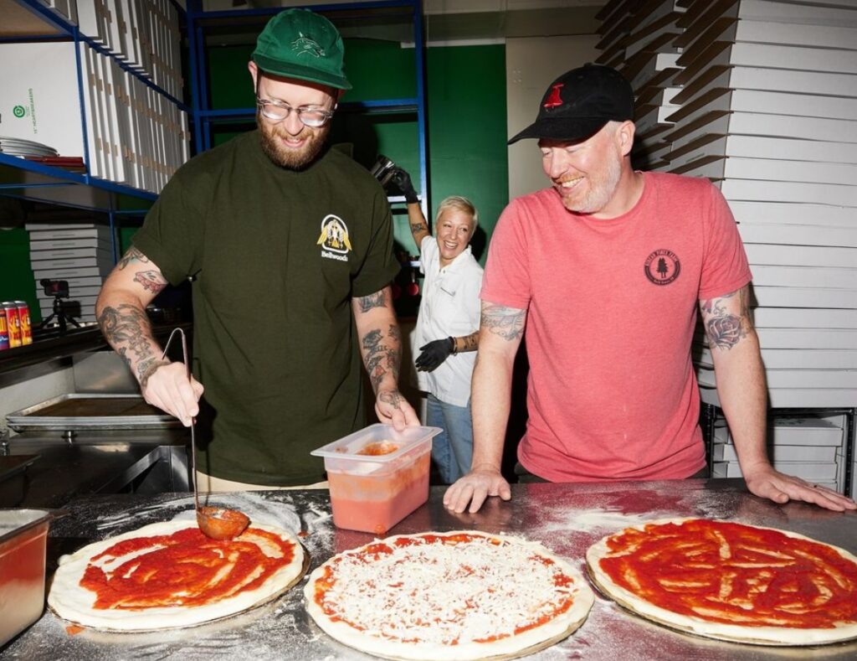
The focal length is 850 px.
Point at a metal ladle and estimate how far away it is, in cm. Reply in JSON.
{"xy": [207, 513], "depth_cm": 129.4}
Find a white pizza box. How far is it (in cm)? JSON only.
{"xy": [794, 431], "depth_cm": 224.0}
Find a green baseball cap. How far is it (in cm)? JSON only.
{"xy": [301, 48], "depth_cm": 147.2}
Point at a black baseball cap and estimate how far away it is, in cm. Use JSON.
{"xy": [581, 105], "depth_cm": 144.9}
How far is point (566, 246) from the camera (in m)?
1.52
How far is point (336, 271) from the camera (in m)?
1.65
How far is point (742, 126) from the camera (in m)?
2.09
